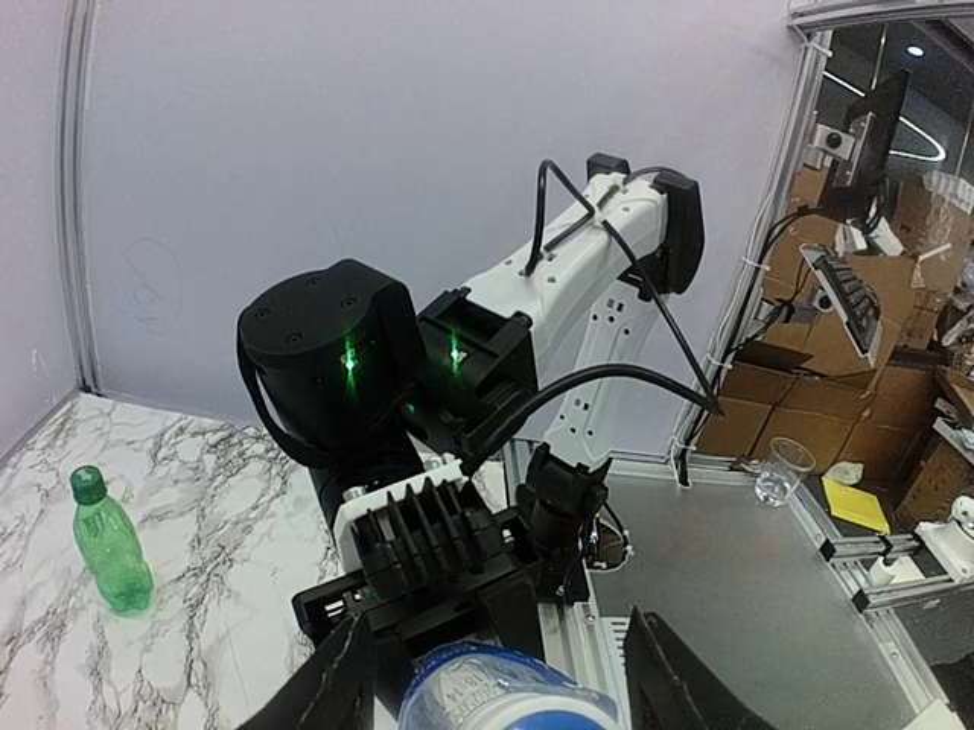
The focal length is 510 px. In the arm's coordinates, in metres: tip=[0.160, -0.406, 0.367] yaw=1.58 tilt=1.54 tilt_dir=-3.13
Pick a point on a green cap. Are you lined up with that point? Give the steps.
Green cap: pixel (89, 490)
Spot straight below the gripper: (481, 694)
Offset right in the image ≈ -0.303 m
Offset up in the image ≈ 0.185 m
Image right, in the arm's axes = (cos(yaw), sin(yaw)) = (cos(1.58), sin(1.58)) = (-0.009, 1.000)
Image up, in the arm's axes = (-sin(yaw), cos(yaw)) = (-1.000, -0.009)
Move = offset right × image right + offset up × image up = -0.303 × (-0.009, 1.000) + 0.185 × (-1.000, -0.009) = (-0.182, -0.305) m
Target = tip + move = (0.160, -0.406) + (-0.182, -0.305) = (-0.022, -0.711) m
Length of the move = √((-0.182)² + (-0.305)²) = 0.355 m
Lined up (within 0.02 m)? 0.355 ≥ 0.02, so no
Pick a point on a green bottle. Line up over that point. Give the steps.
Green bottle: pixel (107, 536)
Spot straight below the gripper: (481, 694)
Offset right in the image ≈ -0.294 m
Offset up in the image ≈ 0.180 m
Image right, in the arm's axes = (cos(yaw), sin(yaw)) = (cos(1.58), sin(1.58)) = (-0.009, 1.000)
Image up, in the arm's axes = (-sin(yaw), cos(yaw)) = (-1.000, -0.009)
Move = offset right × image right + offset up × image up = -0.294 × (-0.009, 1.000) + 0.180 × (-1.000, -0.009) = (-0.177, -0.296) m
Target = tip + move = (0.160, -0.406) + (-0.177, -0.296) = (-0.017, -0.702) m
Length of the move = √((-0.177)² + (-0.296)²) = 0.345 m
Lined up before moving (within 0.02 m)? 0.345 ≥ 0.02, so no
